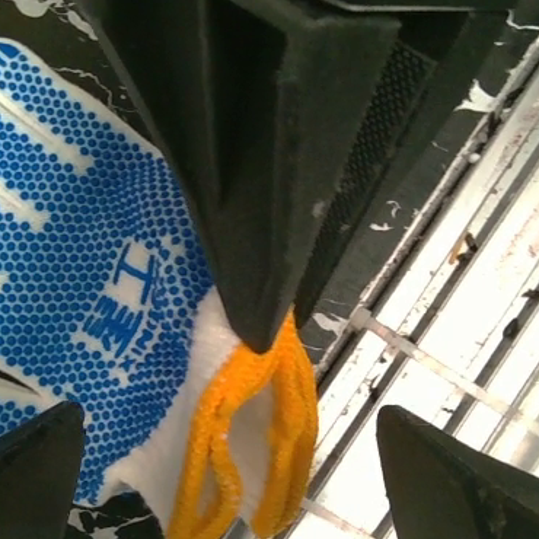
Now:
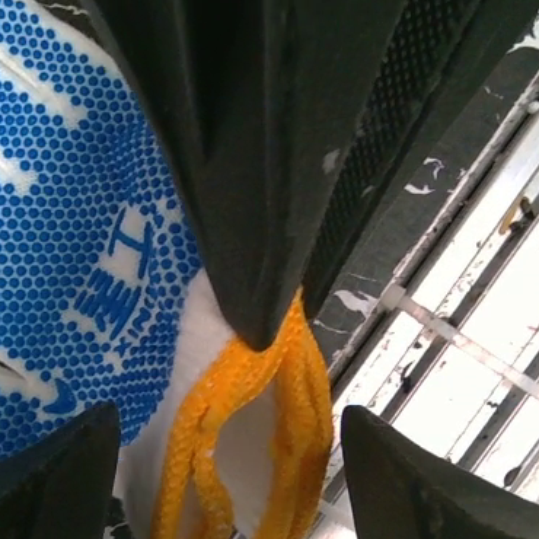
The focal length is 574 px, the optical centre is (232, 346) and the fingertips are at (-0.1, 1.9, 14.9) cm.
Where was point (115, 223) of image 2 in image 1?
[120, 256]
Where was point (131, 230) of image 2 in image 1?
[136, 262]
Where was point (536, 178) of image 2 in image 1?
[478, 217]
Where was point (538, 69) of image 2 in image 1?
[475, 127]
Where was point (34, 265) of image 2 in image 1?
[46, 293]
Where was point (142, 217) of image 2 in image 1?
[146, 251]
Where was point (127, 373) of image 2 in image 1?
[133, 386]
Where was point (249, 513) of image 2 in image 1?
[250, 495]
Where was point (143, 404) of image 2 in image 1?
[149, 412]
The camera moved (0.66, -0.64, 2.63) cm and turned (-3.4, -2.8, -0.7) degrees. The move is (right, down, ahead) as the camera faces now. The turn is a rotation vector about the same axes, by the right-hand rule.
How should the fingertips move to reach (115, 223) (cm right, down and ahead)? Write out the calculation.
In image 1: (120, 256)
Lens distortion: small
With the camera's turn undone = (120, 256) rotated by (3.4, 2.8, 0.7) degrees = (149, 220)
Parallax in x = 149 − 115 = 34 px
Pixels from centre = 149 − 232 = -83 px
Depth = (focal length × move right − pixels from centre × move ahead) / parallax = (574 × 0.66 − (-83) × 2.63) / 34 = (378.84 − (-218.29)) / 34 = 597.13 / 34 = 17.6 cm
Right of the camera = (x − centre x) × depth / focal length = (115 − 232) × 17.6 / 574 = -3.6 cm
Down from the camera = (y − centre y) × depth / focal length = (223 − 346) × 17.6 / 574 = -3.8 cm
From the fingertips = (right, down, depth) − fingertips = (-3.6, -3.8, 17.6) − (-0.1, 1.9, 14.9) = (-3.5, -5.7, 2.7) cm
Between the fingers? no
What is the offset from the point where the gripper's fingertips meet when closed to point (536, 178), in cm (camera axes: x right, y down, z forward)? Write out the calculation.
In image 1: (478, 217)
Lens distortion: too large to triangulate
Depth ≈ 18.4 cm
Right of the camera ≈ 9.9 cm
Down from the camera ≈ -5.5 cm
From the fingertips = (right, down, depth) − fingertips = (9.9, -5.5, 18.4) − (-0.1, 1.9, 14.9) = (10.0, -7.4, 3.5) cm
Between the fingers? no
